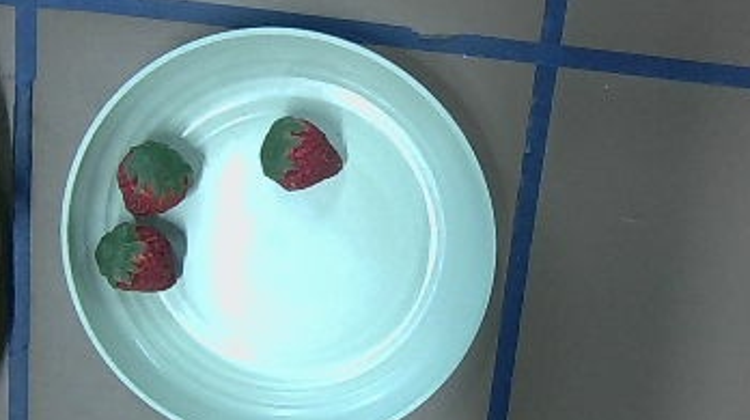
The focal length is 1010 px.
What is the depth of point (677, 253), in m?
0.487
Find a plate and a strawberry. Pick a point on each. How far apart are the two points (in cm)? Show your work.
Plate: pixel (326, 304), depth ≈ 48.4 cm
Strawberry: pixel (302, 158), depth ≈ 44.4 cm
Offset across the image ≈ 6.7 cm
Depth offset = 48.4 - 44.4 = 4.0 cm
Total distance = √(offset across the image² + depth offset²) = √(6.7² + 4.0²) = 7.8 cm
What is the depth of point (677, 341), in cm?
49.9
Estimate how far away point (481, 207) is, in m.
0.459
